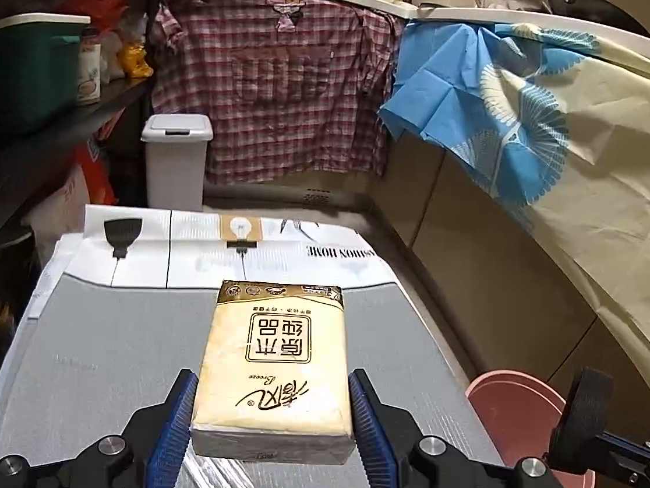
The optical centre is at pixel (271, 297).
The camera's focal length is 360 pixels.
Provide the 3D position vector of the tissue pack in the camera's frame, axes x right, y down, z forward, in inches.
(0.0, 1.1, 4.7)
